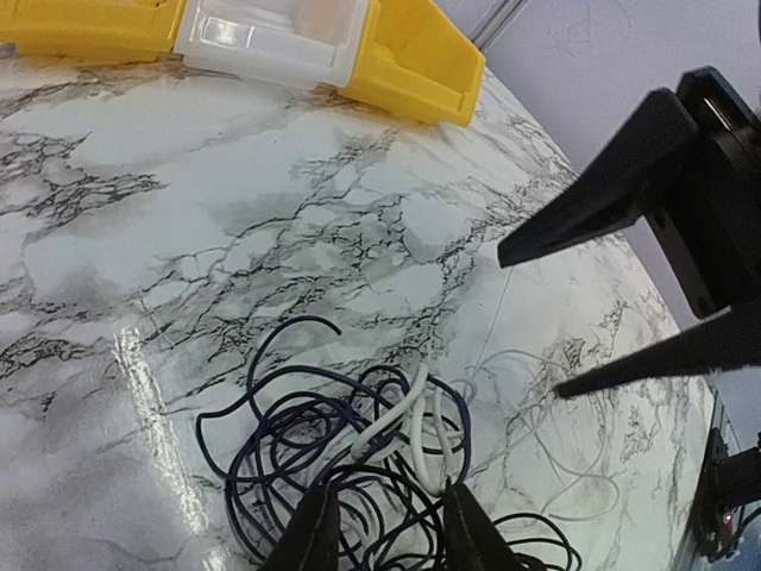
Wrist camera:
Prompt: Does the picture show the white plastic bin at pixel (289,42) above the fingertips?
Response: yes

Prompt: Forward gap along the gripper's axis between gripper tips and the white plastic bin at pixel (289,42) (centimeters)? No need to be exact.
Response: 20 centimeters

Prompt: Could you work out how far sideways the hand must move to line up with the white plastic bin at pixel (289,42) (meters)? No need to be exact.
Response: left: 0.06 meters

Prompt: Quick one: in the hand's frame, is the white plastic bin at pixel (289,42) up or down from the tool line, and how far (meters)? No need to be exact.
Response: up: 0.14 meters

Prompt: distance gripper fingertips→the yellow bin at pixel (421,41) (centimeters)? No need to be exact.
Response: 41 centimeters

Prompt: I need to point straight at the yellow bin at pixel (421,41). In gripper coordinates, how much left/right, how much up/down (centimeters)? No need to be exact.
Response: right: 3 centimeters; up: 17 centimeters

